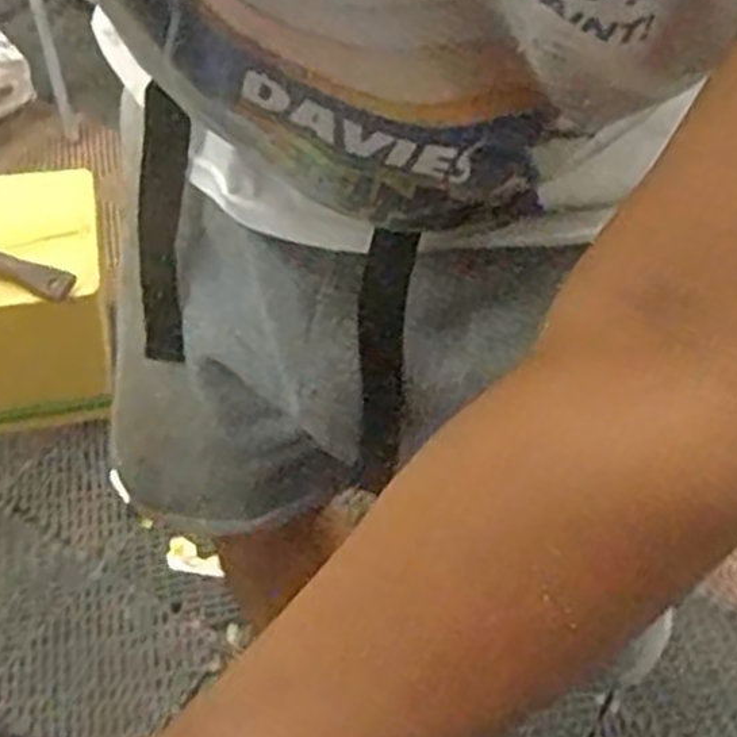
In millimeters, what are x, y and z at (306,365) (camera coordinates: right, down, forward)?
(-36, -2, 576)

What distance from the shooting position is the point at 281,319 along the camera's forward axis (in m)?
0.568

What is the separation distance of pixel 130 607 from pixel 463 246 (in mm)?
942

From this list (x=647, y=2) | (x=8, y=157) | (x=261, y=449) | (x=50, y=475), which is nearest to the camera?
(x=647, y=2)

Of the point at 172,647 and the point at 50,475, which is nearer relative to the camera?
the point at 172,647

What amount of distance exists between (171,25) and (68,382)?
1.207 metres

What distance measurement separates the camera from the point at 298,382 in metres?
0.590

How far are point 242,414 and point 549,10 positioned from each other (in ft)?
1.447

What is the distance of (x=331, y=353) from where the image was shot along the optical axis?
55.7 centimetres

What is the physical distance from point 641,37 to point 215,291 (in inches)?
14.61

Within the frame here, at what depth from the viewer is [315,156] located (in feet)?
1.179

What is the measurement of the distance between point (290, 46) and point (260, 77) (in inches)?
1.15

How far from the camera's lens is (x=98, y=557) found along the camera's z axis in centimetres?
131.5

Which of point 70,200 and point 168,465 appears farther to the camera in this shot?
point 70,200

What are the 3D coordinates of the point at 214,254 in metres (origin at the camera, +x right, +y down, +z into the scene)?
(-0.090, -0.066, 0.577)

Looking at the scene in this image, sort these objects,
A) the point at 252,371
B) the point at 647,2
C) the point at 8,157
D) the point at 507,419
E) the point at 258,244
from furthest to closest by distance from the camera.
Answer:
the point at 8,157, the point at 252,371, the point at 258,244, the point at 507,419, the point at 647,2

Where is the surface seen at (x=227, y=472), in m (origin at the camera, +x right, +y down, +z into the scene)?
(-0.099, 0.073, 0.712)

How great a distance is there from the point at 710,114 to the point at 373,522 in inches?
6.07

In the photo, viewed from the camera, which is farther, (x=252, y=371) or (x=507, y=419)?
(x=252, y=371)

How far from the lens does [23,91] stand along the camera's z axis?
6.527 feet

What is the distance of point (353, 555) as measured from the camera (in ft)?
1.042

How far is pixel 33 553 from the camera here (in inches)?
51.79

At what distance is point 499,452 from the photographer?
28.2 cm
